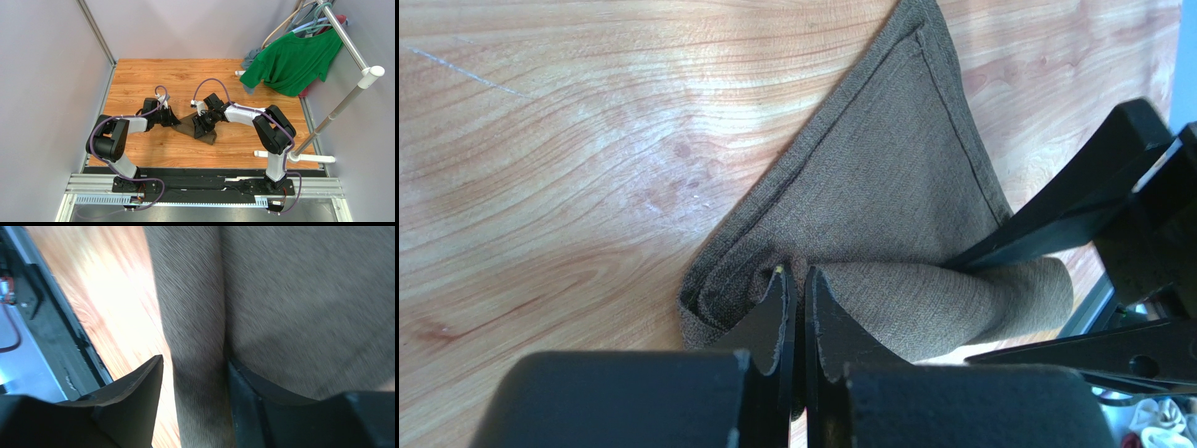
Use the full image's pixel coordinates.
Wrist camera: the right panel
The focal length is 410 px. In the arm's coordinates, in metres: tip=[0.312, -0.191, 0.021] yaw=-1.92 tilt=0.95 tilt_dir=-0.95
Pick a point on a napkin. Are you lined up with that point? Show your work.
Napkin: at (886, 177)
Where the gripper would land, going straight down: (778, 271)
Gap right in the picture: about 0.060 m
Gap up in the picture: about 0.037 m
Picture right, in the arm's axes = (cos(yaw), sin(yaw)) = (cos(-1.92), sin(-1.92)) = (-0.342, -0.940)
Picture up, in the arm's axes = (-sin(yaw), cos(yaw)) = (0.940, -0.342)
Move = gap right * picture right + gap up * picture up = 0.060 * (-0.342, -0.940) + 0.037 * (0.940, -0.342) = (0.014, -0.069) m
New position = tip + move = (0.312, -0.191) + (0.014, -0.069) = (0.326, -0.260) m
Distance to move = sqrt(0.014^2 + (-0.069)^2) = 0.070 m
Lined up (within 0.02 m)? 0.070 >= 0.02, so no
